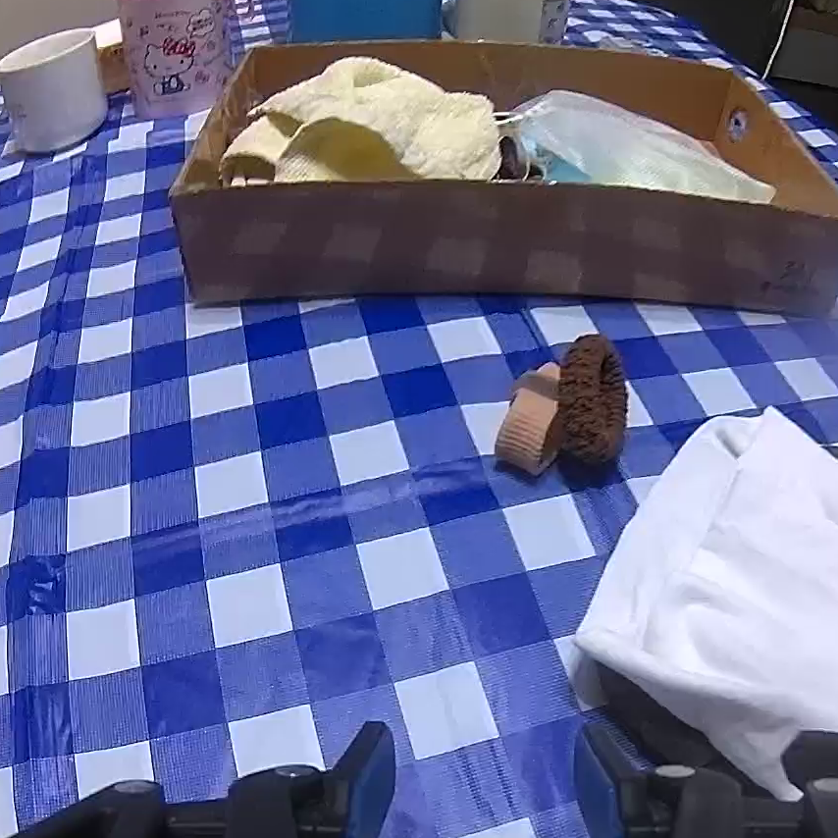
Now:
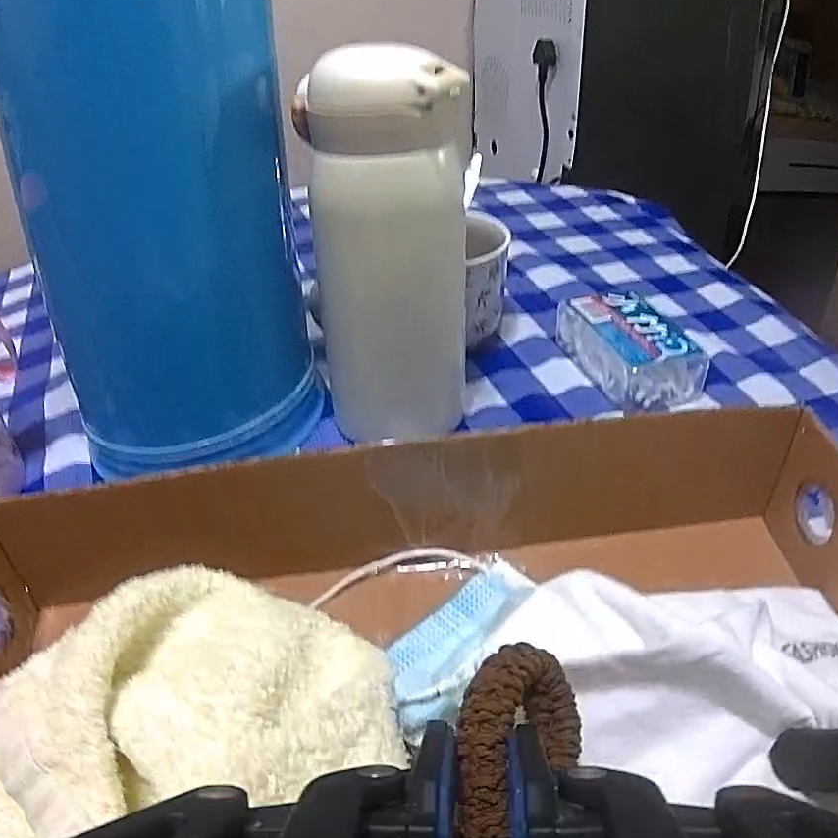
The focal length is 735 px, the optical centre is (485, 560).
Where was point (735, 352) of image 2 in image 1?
hidden
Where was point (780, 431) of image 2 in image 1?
[719, 82]
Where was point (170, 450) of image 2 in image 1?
hidden
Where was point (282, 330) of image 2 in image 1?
[431, 10]
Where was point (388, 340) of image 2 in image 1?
[494, 21]
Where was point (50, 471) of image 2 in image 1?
hidden
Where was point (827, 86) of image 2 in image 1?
out of view
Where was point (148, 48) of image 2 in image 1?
out of view
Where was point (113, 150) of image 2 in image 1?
out of view
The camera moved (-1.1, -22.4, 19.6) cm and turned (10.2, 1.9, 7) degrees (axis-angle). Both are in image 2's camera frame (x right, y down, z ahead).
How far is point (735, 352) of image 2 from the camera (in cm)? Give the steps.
Same point in image 1: hidden, so can't triangulate
Depth ≈ 43.3 cm
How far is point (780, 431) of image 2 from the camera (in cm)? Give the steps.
Same point in image 1: (719, 82)
Lens distortion: too large to triangulate
Depth ≈ 28.8 cm
